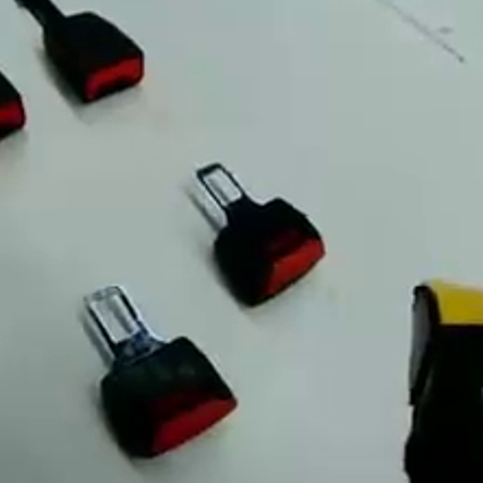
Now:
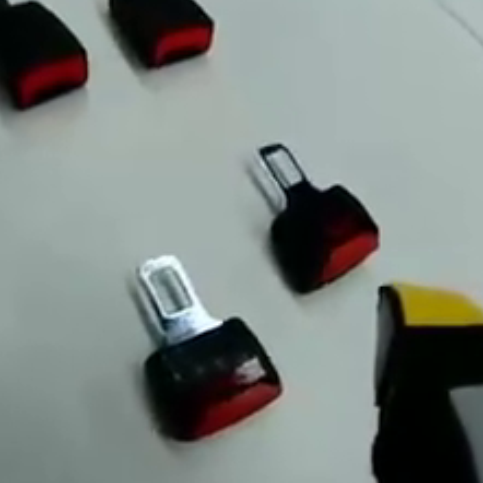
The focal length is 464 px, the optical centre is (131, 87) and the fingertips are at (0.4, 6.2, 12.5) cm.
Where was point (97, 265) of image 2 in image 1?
[47, 298]
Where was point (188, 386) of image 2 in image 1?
[144, 405]
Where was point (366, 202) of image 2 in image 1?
[305, 211]
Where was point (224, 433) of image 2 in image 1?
[181, 449]
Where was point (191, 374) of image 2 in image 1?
[145, 393]
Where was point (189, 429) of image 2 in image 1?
[147, 446]
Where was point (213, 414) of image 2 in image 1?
[169, 430]
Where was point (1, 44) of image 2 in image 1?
out of view
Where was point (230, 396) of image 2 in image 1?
[185, 412]
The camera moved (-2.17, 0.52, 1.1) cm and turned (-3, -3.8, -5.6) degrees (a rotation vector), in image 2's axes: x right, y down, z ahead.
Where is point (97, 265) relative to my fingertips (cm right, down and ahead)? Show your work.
In image 1: (47, 298)
Lens distortion: too large to triangulate
Depth ≈ 21.6 cm
Right of the camera ≈ -1.7 cm
Down from the camera ≈ 8.8 cm
From the fingertips = (right, down, depth) - fingertips = (-1.7, 8.8, 21.6) - (0.4, 6.2, 12.5) = (-2.1, 2.6, 9.1) cm
Between the fingers? no
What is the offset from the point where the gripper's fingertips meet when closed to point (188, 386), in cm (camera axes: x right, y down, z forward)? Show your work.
In image 1: (144, 405)
Lens distortion: too large to triangulate
Depth ≈ 15.9 cm
Right of the camera ≈ 2.3 cm
Down from the camera ≈ 12.2 cm
From the fingertips = (right, down, depth) - fingertips = (2.3, 12.2, 15.9) - (0.4, 6.2, 12.5) = (1.9, 6.0, 3.4) cm
Between the fingers? no
